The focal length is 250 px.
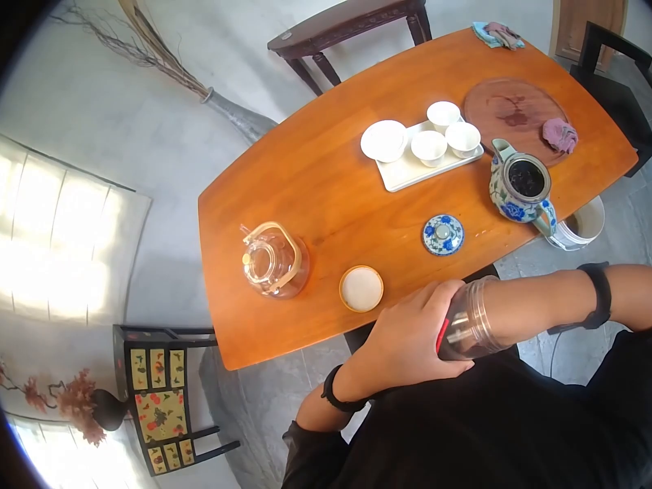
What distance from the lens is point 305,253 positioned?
48.7 cm

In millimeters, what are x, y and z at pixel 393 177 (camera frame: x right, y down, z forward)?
(126, -127, 449)

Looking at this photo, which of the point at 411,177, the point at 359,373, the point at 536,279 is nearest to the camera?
the point at 536,279

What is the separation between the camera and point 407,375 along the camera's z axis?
217mm

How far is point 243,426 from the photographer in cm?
148.5

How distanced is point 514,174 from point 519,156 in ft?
0.120

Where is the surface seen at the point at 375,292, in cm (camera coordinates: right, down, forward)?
(8.6, 8.6, 43.2)

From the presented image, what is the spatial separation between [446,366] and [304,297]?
349 mm

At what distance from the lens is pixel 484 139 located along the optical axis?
377 millimetres

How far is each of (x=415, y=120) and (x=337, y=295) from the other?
1.307ft

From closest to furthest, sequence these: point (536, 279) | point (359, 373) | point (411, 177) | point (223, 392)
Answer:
point (536, 279)
point (359, 373)
point (411, 177)
point (223, 392)

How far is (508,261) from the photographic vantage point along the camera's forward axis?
90.4 centimetres

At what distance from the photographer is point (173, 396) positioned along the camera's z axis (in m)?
1.074

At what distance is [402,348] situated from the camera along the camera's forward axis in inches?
8.75

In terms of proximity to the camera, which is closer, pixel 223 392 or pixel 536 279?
pixel 536 279

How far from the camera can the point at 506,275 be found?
89.7 centimetres

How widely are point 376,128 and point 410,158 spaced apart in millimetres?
87

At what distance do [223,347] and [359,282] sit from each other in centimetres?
43.5

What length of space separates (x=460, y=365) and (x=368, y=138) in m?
0.408

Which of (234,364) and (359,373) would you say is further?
(234,364)

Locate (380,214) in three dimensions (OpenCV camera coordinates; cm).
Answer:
(10.2, -5.8, 46.3)

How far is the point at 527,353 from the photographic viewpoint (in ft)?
2.561
